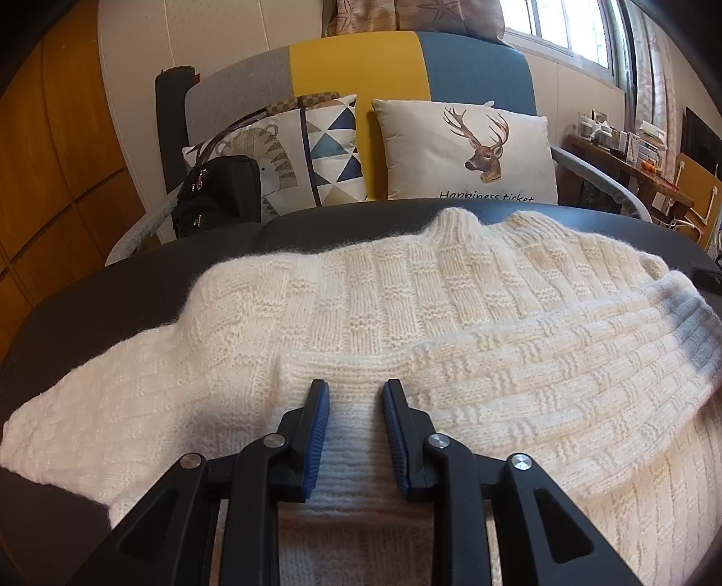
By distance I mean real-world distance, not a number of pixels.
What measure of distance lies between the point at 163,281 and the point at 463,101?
2.722 ft

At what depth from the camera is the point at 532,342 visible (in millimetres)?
123

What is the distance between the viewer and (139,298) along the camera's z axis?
9.40 inches

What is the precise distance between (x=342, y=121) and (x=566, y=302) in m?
0.63

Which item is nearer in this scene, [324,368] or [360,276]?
[324,368]

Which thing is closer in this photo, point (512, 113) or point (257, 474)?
point (257, 474)

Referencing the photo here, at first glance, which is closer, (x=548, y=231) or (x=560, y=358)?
(x=560, y=358)

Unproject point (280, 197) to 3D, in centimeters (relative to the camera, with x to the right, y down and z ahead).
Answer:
(-18.8, -29.3, 63.3)

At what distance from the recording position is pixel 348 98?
53.3 centimetres

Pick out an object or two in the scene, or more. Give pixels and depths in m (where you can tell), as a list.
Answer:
- cream knit sweater (406,325): 0.146 m
- sofa (469,68)

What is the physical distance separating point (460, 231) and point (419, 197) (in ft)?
1.63

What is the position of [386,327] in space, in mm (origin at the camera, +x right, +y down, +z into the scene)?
(17, 7, 146)

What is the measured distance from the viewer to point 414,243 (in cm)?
19.3

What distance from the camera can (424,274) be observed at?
17.2cm

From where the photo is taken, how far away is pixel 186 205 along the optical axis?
1.934 ft

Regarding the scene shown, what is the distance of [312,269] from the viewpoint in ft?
0.60

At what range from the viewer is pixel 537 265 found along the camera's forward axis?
17.0cm

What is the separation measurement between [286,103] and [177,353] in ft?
2.34
